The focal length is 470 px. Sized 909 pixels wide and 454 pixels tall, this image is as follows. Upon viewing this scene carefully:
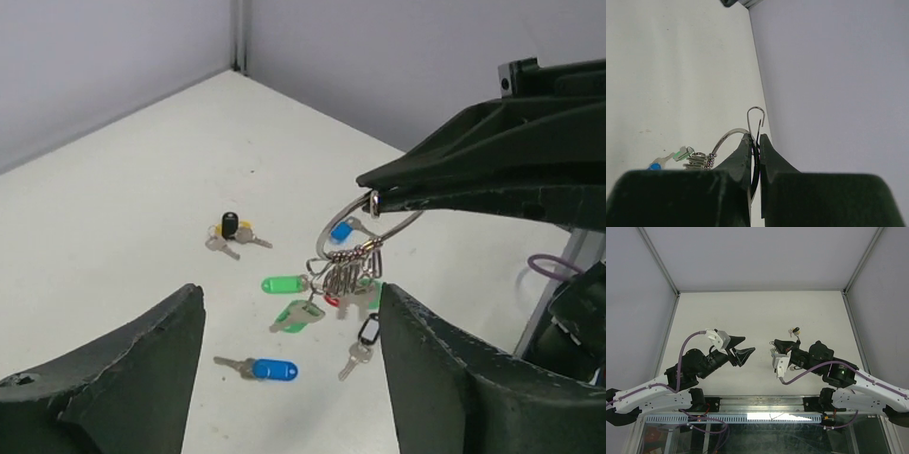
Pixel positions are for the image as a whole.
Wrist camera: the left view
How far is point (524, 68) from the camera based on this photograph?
0.23m

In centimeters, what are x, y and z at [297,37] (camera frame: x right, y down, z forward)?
(-0.9, -36.2, 89.2)

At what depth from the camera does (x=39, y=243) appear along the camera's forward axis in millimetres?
587

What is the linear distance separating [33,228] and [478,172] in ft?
1.94

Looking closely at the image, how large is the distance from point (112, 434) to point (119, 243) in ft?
1.87

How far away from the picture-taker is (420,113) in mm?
812

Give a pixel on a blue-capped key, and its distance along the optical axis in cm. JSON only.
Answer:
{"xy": [271, 368], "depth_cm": 49.0}

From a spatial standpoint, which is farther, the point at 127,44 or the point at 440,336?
the point at 127,44

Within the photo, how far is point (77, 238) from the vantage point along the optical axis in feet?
1.96

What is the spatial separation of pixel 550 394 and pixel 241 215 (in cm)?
61.2

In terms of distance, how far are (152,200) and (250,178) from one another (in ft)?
0.50

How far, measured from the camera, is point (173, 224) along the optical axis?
63.5 cm

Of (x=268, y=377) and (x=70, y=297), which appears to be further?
(x=70, y=297)

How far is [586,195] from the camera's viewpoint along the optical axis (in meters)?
0.18

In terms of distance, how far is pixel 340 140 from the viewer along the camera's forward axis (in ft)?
2.68

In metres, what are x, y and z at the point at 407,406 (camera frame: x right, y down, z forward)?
(0.025, 0.042, 0.109)

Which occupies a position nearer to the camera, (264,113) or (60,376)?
(60,376)

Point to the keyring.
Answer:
(370, 228)

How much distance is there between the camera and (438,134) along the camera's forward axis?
0.24 m
